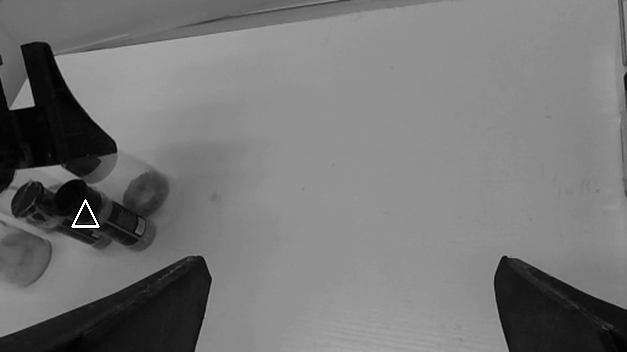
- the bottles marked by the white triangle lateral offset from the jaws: left: 25.7 cm
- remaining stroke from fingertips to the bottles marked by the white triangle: 20.9 cm
